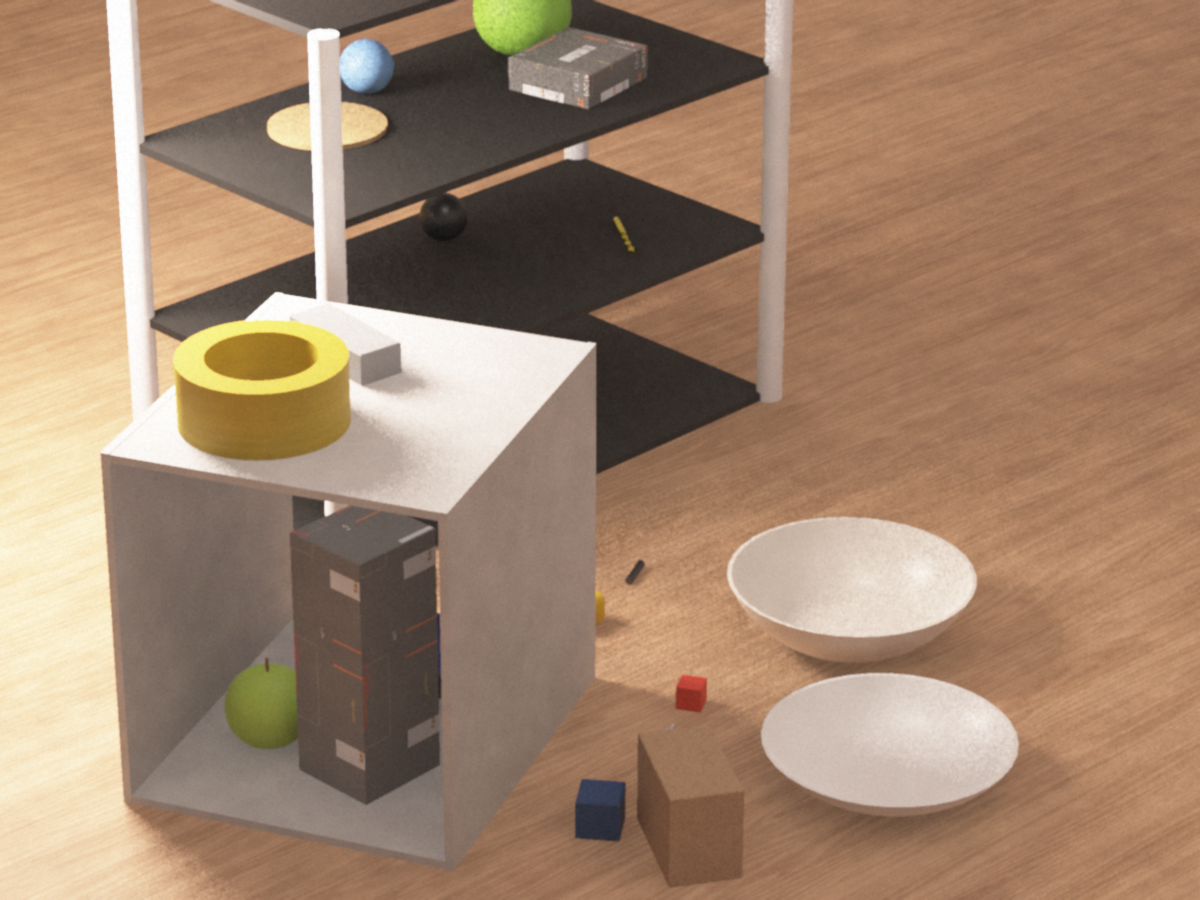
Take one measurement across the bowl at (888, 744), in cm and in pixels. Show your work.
Actual size ≈ 17.6 cm
Endpoints: (762, 744), (1018, 744)
Size in pixels = 1018 − 762 = 256 px
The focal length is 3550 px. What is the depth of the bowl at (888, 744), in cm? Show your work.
Distance from the camera = focal length × actual size / size in pixels = 3550 × 17.6 / 256 = 244.1 cm
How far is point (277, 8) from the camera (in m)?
2.546
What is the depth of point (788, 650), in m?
2.617
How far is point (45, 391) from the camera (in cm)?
300.6
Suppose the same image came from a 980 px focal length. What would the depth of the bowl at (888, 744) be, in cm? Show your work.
Distance from the camera = focal length × actual size / size in pixels = 980 × 17.6 / 256 = 67.4 cm
